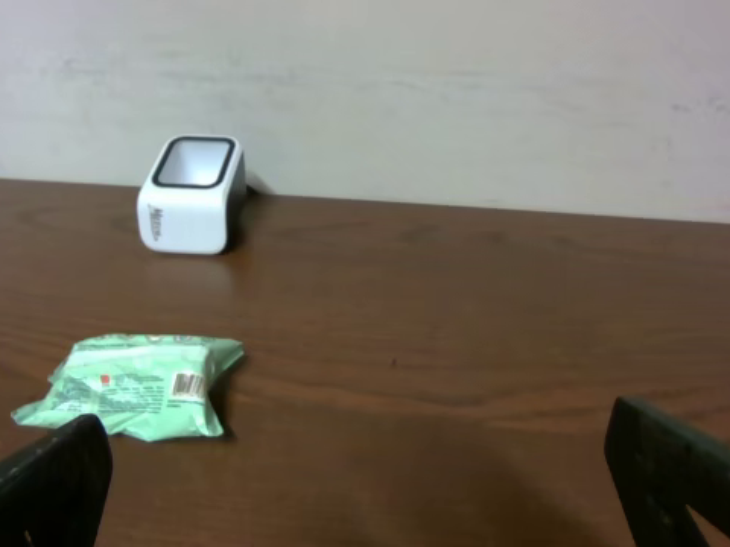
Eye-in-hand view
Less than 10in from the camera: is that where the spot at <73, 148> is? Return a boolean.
False
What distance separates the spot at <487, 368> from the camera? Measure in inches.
~14.4in
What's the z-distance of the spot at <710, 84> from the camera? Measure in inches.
~21.2in
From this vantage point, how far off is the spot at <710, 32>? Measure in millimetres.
~514mm
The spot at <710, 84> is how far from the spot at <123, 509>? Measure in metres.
~0.661m
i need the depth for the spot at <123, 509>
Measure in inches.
~10.2in
